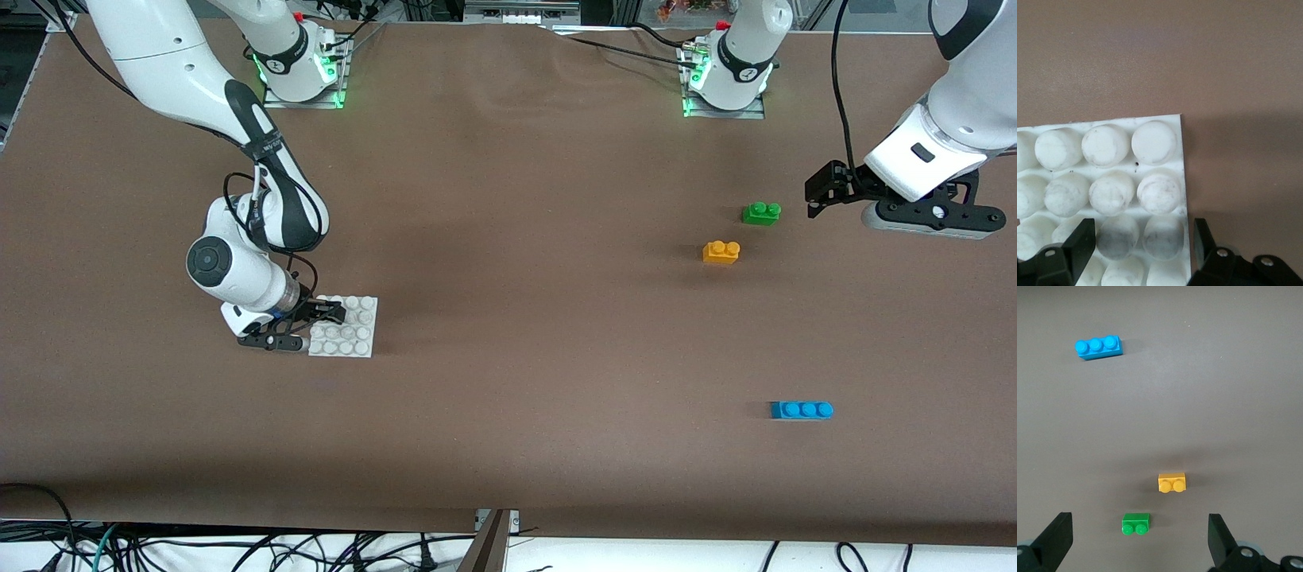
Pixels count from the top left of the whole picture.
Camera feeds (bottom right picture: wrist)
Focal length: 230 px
- Camera-to-yellow block at (1172,482) range?
- 0.54 meters
- Which lies at a shorter distance from the camera: the spot at pixel (1292,559) or the spot at pixel (1237,463)?
- the spot at pixel (1292,559)
- I'd like to know the distance between the blue brick at (1098,347) and the yellow block at (1172,482).
- 0.34 meters
